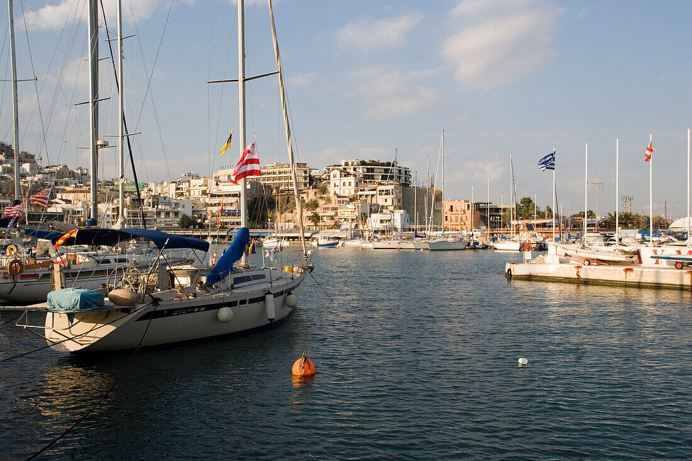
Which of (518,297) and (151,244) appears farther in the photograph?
(151,244)

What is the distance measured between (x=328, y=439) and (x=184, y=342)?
9.18 metres

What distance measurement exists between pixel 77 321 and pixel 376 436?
34.3 ft

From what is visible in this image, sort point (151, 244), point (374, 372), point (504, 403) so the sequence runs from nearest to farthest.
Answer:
point (504, 403)
point (374, 372)
point (151, 244)

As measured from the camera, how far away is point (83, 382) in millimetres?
15484

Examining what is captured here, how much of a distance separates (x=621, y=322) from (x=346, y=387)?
16.7 meters

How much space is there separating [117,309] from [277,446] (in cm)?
797

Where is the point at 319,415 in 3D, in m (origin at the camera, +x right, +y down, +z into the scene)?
(-0.68, 4.74, 13.46)

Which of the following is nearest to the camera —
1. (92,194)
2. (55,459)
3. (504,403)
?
(55,459)

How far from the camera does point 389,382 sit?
52.7 feet

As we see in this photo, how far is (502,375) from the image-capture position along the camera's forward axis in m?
16.9

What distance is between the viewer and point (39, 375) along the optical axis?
16.1 m

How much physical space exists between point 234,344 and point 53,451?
911cm

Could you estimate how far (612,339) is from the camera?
72.1 ft

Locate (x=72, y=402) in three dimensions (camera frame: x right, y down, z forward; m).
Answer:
(-7.27, 4.56, 13.95)

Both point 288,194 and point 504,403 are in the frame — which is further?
point 288,194

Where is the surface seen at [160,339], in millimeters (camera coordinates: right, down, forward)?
(-6495, 3838, 18422)

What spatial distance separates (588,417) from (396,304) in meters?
19.2

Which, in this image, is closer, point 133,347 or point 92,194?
point 133,347

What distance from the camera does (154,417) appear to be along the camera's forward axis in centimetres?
1302

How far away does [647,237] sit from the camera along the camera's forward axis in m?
64.6

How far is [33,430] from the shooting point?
1212 cm

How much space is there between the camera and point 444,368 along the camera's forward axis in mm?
17672
